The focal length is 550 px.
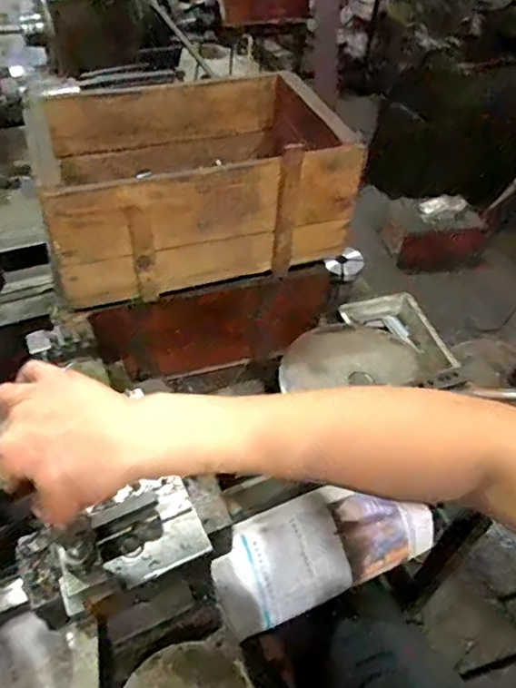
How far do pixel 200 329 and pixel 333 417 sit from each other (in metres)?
0.46

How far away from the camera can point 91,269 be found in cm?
59.8

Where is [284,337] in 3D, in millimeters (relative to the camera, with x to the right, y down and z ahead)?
(39, -10, 801)

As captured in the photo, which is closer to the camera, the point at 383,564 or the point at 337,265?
the point at 383,564

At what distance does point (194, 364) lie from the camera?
2.572 ft

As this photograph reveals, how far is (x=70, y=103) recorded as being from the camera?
0.69m

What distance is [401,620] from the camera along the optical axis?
0.61 metres

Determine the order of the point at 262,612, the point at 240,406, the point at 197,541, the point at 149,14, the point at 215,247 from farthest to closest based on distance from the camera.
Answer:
the point at 149,14
the point at 215,247
the point at 262,612
the point at 197,541
the point at 240,406

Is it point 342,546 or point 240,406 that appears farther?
point 342,546

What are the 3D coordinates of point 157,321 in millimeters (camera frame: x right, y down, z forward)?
(-140, -31, 762)

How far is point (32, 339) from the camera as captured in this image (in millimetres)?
600

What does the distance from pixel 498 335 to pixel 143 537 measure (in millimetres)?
1889

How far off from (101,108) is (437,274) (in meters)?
1.86

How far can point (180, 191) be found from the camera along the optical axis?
579mm

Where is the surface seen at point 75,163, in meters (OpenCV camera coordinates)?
(-0.242, -0.240, 0.726)

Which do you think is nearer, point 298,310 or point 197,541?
point 197,541

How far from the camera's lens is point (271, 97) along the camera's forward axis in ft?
2.50

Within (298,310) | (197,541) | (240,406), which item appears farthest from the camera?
(298,310)

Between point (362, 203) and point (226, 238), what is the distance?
1.69m

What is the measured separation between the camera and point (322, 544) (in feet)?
2.03

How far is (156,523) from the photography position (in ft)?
1.44

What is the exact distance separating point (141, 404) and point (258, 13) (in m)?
2.53

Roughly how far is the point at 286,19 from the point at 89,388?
2.54 meters
